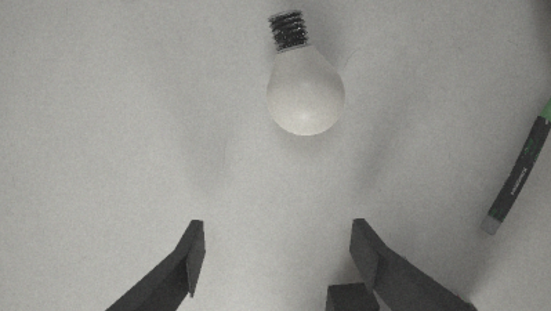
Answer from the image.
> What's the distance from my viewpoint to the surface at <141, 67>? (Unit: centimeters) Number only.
15.6
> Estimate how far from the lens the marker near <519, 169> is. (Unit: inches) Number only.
6.7
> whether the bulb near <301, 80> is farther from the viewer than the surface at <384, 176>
No.
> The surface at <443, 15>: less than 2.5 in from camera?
No.
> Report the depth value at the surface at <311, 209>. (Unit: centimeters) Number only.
17.9
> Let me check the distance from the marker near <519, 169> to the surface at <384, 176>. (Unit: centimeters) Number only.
9.7
